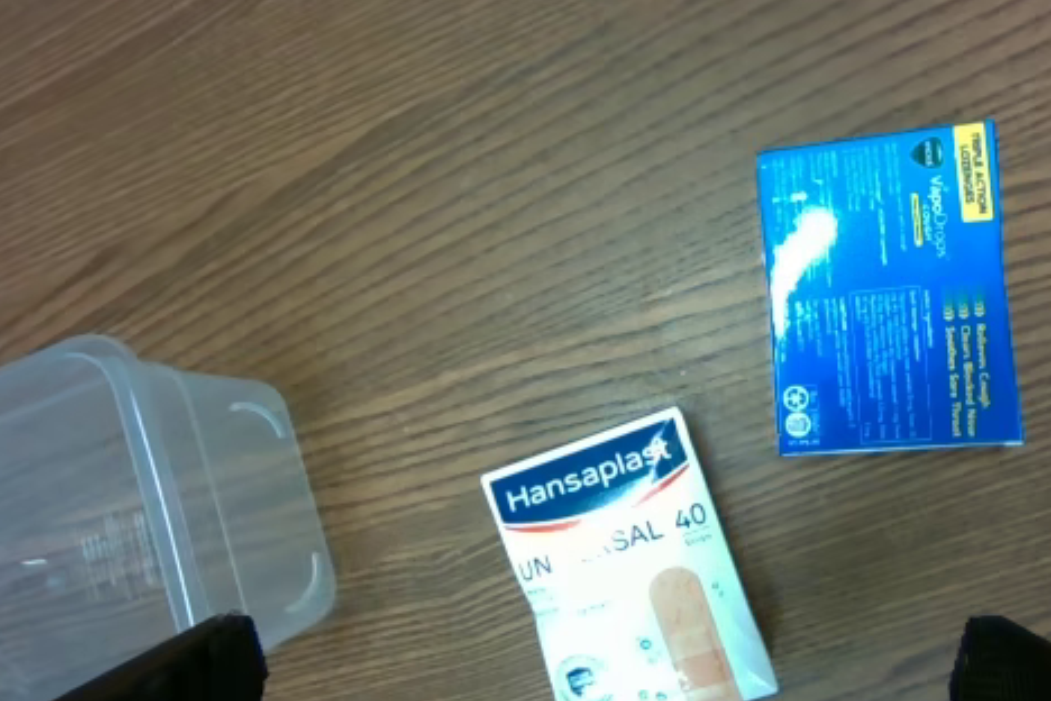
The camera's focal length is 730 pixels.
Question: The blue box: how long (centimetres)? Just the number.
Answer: 11.1

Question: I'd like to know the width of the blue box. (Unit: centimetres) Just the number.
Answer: 7.9

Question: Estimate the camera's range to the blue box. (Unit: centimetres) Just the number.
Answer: 25.4

